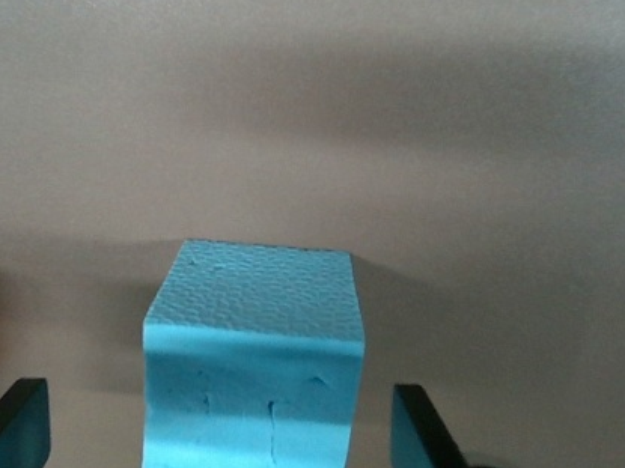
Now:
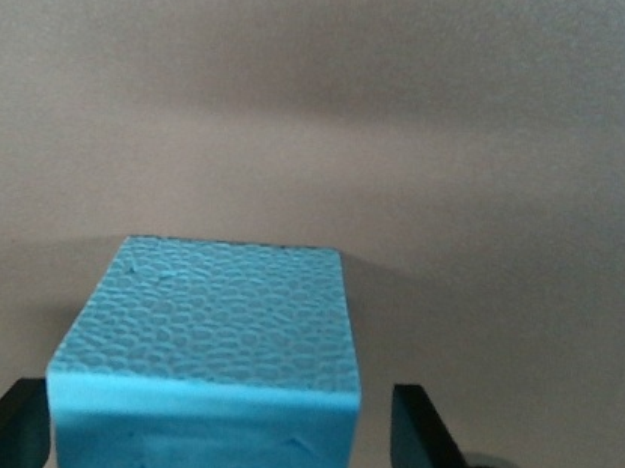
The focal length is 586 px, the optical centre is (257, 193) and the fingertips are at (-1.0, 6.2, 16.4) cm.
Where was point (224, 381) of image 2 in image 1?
[268, 332]
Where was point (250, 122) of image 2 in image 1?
[283, 153]
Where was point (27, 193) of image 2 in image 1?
[110, 205]
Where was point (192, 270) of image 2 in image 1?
[237, 263]
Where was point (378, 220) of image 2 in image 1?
[380, 230]
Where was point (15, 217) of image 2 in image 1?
[99, 223]
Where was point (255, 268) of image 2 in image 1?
[285, 263]
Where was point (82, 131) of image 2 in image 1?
[154, 158]
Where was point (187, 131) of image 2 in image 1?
[235, 159]
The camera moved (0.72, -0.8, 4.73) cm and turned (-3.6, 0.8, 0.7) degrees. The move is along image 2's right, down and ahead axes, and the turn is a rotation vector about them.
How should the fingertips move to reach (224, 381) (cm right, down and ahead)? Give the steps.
Same point in image 1: (268, 332)
Lens distortion: small
With the camera's turn undone = (268, 332) rotated by (3.6, -0.8, -0.7) degrees = (261, 294)
Shift in y = 294 - 381 = -87 px
Pixels from centre = 294 - 193 = 101 px
Depth = (focal length * move down - pixels from centre * move ahead) / shift = (586 * (-0.8) - 101 * 4.73) / (-87) = (-468.8 - 477.73) / (-87) = -946.53 / (-87) = 10.9 cm
Right of the camera = (x - centre x) * depth / focal length = (224 - 257) * 10.9 / 586 = -0.6 cm
Down from the camera = (y - centre y) * depth / focal length = (381 - 193) * 10.9 / 586 = 3.5 cm
Offset = (right, down, depth) - fingertips = (-0.6, 3.5, 10.9) - (-1.0, 6.2, 16.4) = (0.4, -2.7, -5.5) cm
Is that point where the fingertips would close? no
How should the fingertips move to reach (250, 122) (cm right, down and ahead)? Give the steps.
Same point in image 1: (283, 153)
Lens distortion: small
With the camera's turn undone = (283, 153) rotated by (3.6, -0.8, -0.7) degrees = (274, 116)
Shift in x = 274 - 250 = 24 px
Pixels from centre = 274 - 257 = 17 px
Depth = (focal length * move right - pixels from centre * move ahead) / shift = (586 * 0.72 - 17 * 4.73) / 24 = (421.92 - 80.41) / 24 = 341.51 / 24 = 14.2 cm
Right of the camera = (x - centre x) * depth / focal length = (250 - 257) * 14.2 / 586 = -0.2 cm
Down from the camera = (y - centre y) * depth / focal length = (122 - 193) * 14.2 / 586 = -1.7 cm
Offset = (right, down, depth) - fingertips = (-0.2, -1.7, 14.2) - (-1.0, 6.2, 16.4) = (0.8, -7.9, -2.2) cm
Is that point where the fingertips would close? no
